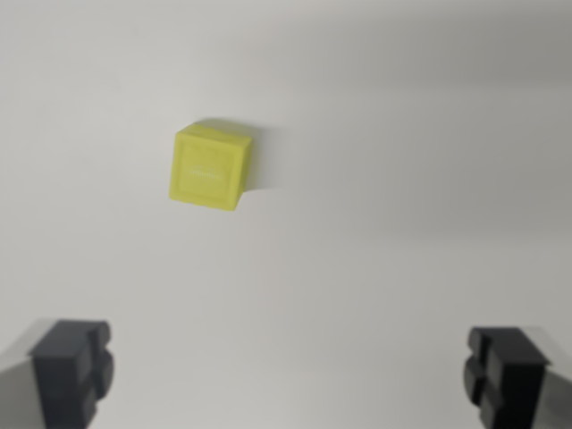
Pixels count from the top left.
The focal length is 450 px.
Can you tell how far the small yellow cube located at [210, 167] is from the camera in centimetres? Answer in a sentence. -> Relative to the camera, the small yellow cube located at [210, 167] sits at a depth of 35.9 centimetres.
The point at [295, 163] vs the point at [37, 330], which is nearer the lens? Answer in a sentence. -> In this photo, of the point at [295, 163] and the point at [37, 330], the one closer to the camera is the point at [37, 330].
How far from the camera would you say the point at [264, 201] is in centimetres? Answer in a sentence. -> The distance between the lens and the point at [264, 201] is 42.1 centimetres.
70 centimetres: is the point at [474, 108] farther than that from the camera? Reply YES or NO. -> NO
I'd like to know which is nearer the camera: the point at [524, 250] or the point at [230, 173]. Answer in a sentence. -> Of the two, the point at [524, 250] and the point at [230, 173], the one nearest the camera is the point at [230, 173].
